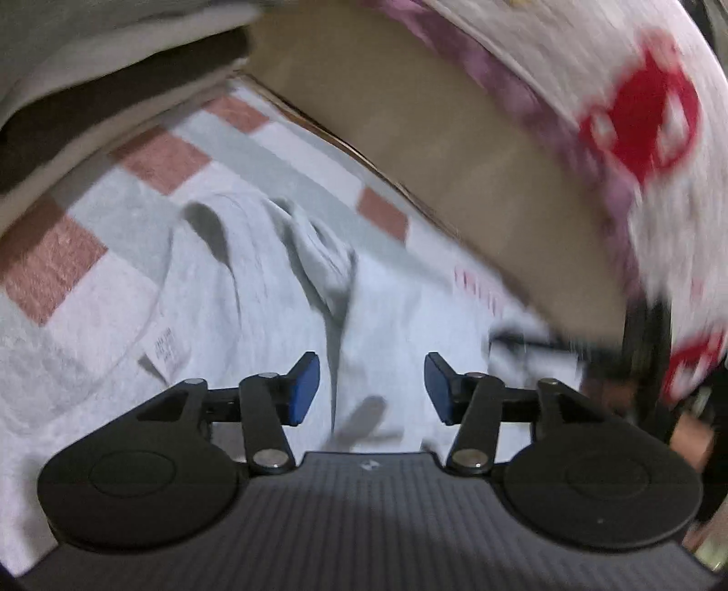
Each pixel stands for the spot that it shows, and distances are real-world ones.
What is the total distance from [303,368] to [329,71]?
376 mm

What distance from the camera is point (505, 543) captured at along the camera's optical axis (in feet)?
0.12

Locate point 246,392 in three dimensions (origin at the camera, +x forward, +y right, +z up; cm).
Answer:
(9.1, -3.5, -3.1)

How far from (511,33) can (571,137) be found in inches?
5.69

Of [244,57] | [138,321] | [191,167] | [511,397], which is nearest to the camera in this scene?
[511,397]

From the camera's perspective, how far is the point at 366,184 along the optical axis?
15.76 inches

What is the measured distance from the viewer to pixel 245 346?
0.20m

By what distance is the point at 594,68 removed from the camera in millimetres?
275

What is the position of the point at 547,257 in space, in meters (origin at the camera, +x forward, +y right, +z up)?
(0.465, 0.271, 0.041)

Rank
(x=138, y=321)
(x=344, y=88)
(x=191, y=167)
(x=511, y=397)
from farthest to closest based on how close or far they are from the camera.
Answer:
(x=344, y=88), (x=191, y=167), (x=138, y=321), (x=511, y=397)

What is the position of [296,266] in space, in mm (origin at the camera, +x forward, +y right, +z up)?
(259, -55, 15)

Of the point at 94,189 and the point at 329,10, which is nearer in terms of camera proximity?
the point at 94,189

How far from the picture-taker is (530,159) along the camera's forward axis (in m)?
0.38

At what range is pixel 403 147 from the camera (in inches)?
16.03

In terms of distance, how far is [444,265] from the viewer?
409 millimetres

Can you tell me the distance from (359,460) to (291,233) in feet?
0.73

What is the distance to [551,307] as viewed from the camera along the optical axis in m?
0.52

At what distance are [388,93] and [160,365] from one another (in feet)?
1.22

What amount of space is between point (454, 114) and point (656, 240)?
1.221ft

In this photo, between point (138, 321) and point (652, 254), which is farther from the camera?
point (652, 254)

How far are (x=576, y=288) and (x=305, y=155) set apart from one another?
45.9 centimetres

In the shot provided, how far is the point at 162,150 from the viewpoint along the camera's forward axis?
233mm

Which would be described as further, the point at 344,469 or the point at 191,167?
the point at 191,167
